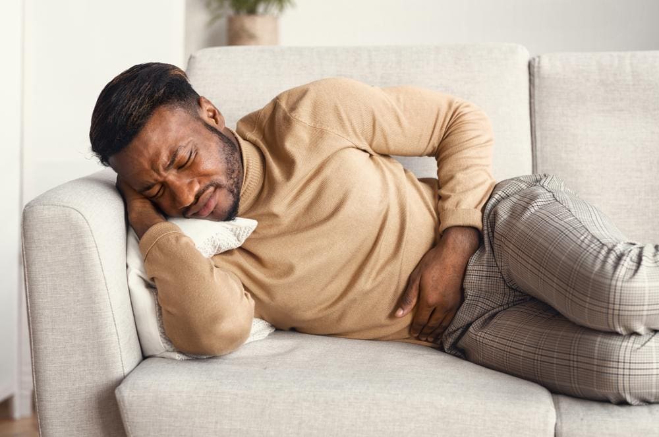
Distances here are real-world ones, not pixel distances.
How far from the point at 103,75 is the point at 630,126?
64.5 inches

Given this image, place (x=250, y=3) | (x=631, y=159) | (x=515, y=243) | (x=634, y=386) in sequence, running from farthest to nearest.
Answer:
(x=250, y=3) → (x=631, y=159) → (x=515, y=243) → (x=634, y=386)

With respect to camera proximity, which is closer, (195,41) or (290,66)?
(290,66)

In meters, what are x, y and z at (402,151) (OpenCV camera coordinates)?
(0.16, -0.15, 1.54)

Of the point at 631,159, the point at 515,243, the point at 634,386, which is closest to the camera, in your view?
the point at 634,386

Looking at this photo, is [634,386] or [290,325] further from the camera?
[290,325]

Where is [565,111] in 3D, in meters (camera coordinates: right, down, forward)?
(0.59, -0.27, 1.75)

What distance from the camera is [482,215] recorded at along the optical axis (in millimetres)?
1435

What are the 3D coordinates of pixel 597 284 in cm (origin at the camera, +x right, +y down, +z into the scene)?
(42, 10, 109)

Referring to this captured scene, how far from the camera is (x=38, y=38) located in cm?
224

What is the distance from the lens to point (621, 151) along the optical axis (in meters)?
1.71

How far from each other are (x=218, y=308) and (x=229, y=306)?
3cm

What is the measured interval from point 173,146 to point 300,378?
496 mm

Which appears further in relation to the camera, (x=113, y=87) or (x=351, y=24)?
(x=351, y=24)

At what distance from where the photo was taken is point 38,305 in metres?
1.15

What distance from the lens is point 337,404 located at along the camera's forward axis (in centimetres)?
109

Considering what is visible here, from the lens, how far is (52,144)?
89.0 inches

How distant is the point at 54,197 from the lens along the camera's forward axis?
1.17 m

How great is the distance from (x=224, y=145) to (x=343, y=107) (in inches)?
10.7

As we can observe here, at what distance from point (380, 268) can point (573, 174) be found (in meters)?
0.63

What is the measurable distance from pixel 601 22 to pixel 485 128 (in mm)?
1781

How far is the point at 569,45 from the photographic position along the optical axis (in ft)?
9.96

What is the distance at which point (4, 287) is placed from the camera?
213 cm
